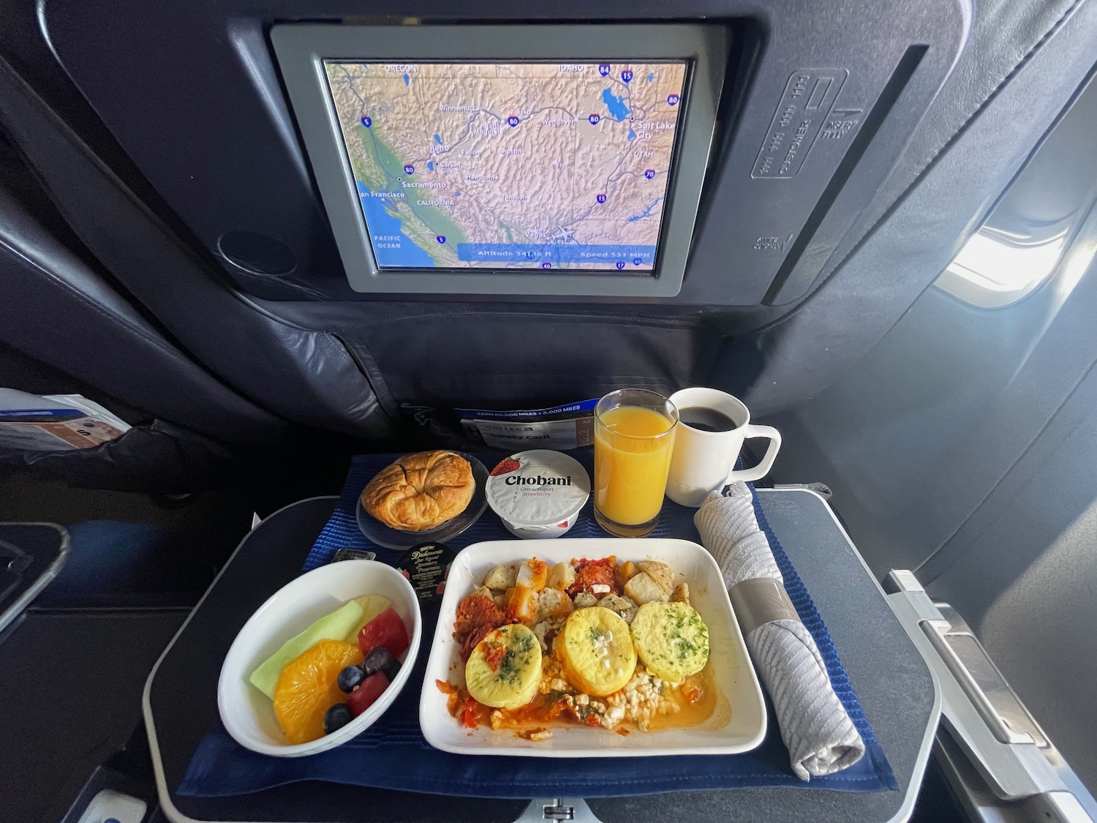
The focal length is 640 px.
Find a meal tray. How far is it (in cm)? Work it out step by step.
Pixel: (522, 776)
Edge pixels: (204, 737), (857, 710)
Apparent span = sqrt((857 - 204)^2 + (737 - 710)^2) = 654 px
Actual span ≈ 38.0 cm
Depth = focal length * actual span / apparent span = 640 * 38.0 / 654 = 37.2 cm
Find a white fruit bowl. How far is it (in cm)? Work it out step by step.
Pixel: (294, 621)
Edge pixels: (228, 731), (390, 566)
Apparent span = sqrt((390 - 228)^2 + (731 - 566)^2) = 231 px
Actual span ≈ 15.1 cm
Depth = focal length * actual span / apparent span = 640 * 15.1 / 231 = 41.8 cm
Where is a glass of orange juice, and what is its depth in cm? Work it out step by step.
Pixel: (632, 459)
Edge pixels: (624, 537), (638, 388)
Apparent span = sqrt((638 - 624)^2 + (537 - 388)^2) = 150 px
Actual span ≈ 10.9 cm
Depth = focal length * actual span / apparent span = 640 * 10.9 / 150 = 46.5 cm
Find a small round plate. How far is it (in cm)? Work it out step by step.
Pixel: (438, 531)
Edge pixels: (368, 540), (485, 495)
Apparent span = sqrt((485 - 368)^2 + (540 - 495)^2) = 125 px
Actual span ≈ 9.7 cm
Depth = focal length * actual span / apparent span = 640 * 9.7 / 125 = 49.7 cm
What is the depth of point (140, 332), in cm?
43.6
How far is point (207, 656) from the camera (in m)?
0.464
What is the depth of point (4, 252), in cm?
36.6
